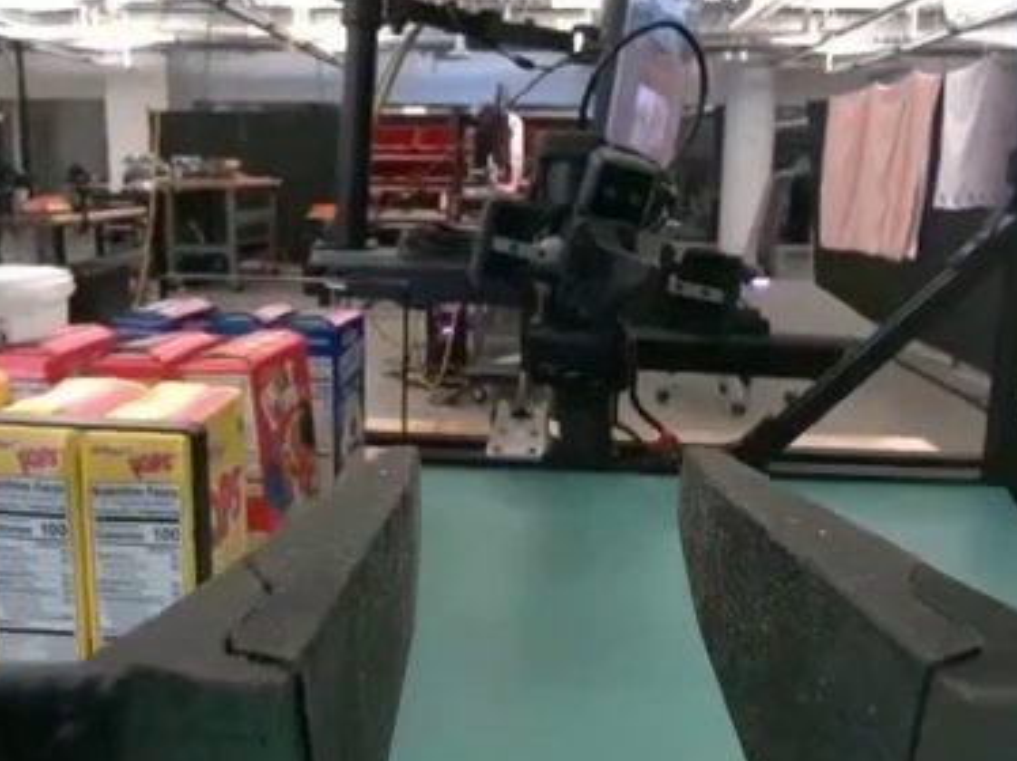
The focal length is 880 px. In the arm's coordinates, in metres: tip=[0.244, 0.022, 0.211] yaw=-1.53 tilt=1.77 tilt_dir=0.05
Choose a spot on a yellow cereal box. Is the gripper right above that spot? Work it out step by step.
Yellow cereal box: at (25, 457)
Where the gripper would land: below the picture
Gap right in the picture ≈ -0.182 m
Gap up in the picture ≈ 0.219 m
Picture right, in the arm's axes = (cos(yaw), sin(yaw)) = (cos(-1.53), sin(-1.53)) = (0.041, -0.999)
Picture up, in the arm's axes = (-sin(yaw), cos(yaw)) = (0.999, 0.041)
Move = gap right * picture right + gap up * picture up = -0.182 * (0.041, -0.999) + 0.219 * (0.999, 0.041) = (0.211, 0.191) m
Target = tip + move = (0.244, 0.022) + (0.211, 0.191) = (0.455, 0.213) m
Length of the move = sqrt(0.211^2 + 0.191^2) = 0.285 m
Lined up (within 0.02 m)? 0.285 >= 0.02, so no
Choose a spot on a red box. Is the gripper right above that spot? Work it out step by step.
Red box: at (148, 360)
Where the gripper would land: below the picture
Gap right in the picture ≈ -0.180 m
Gap up in the picture ≈ 0.344 m
Picture right, in the arm's axes = (cos(yaw), sin(yaw)) = (cos(-1.53), sin(-1.53)) = (0.041, -0.999)
Picture up, in the arm's axes = (-sin(yaw), cos(yaw)) = (0.999, 0.041)
Move = gap right * picture right + gap up * picture up = -0.180 * (0.041, -0.999) + 0.344 * (0.999, 0.041) = (0.336, 0.194) m
Target = tip + move = (0.244, 0.022) + (0.336, 0.194) = (0.580, 0.216) m
Length of the move = sqrt(0.336^2 + 0.194^2) = 0.388 m
Lined up (within 0.02 m)? 0.388 >= 0.02, so no
